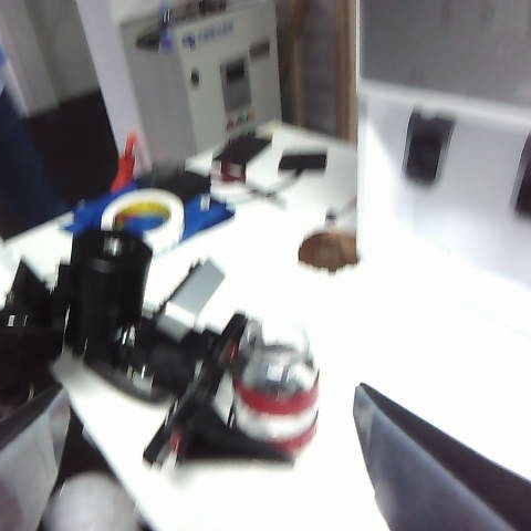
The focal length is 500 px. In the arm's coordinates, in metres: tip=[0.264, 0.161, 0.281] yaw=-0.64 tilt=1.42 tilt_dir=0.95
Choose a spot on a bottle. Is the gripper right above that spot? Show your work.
Bottle: at (276, 388)
Spot straight below the gripper: below the picture
Error right in the picture ≈ 0.031 m
Error up in the picture ≈ 0.165 m
Picture right, in the arm's axes = (cos(yaw), sin(yaw)) = (cos(-0.64), sin(-0.64)) = (0.802, -0.597)
Picture up, in the arm's axes = (-sin(yaw), cos(yaw)) = (0.597, 0.802)
Move = error right × picture right + error up × picture up = 0.031 × (0.802, -0.597) + 0.165 × (0.597, 0.802) = (0.123, 0.114) m
Goal = tip + move = (0.264, 0.161) + (0.123, 0.114) = (0.387, 0.275) m
Distance to move = √(0.123² + 0.114²) = 0.168 m
Lined up (within 0.02 m)? 0.168 ≥ 0.02, so no
